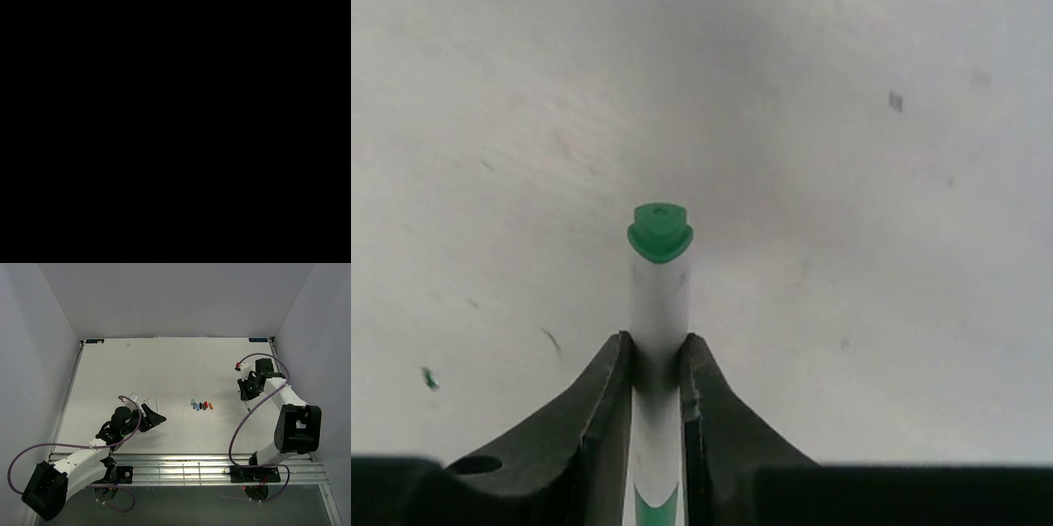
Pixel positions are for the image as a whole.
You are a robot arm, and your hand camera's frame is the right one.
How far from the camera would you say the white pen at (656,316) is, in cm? Approximately 13.4 cm
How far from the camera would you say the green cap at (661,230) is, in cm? Approximately 12.2 cm
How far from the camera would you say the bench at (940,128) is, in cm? Approximately 16.3 cm
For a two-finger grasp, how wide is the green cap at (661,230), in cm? Approximately 1.3 cm
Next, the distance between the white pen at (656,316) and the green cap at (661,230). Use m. Approximately 0.021 m
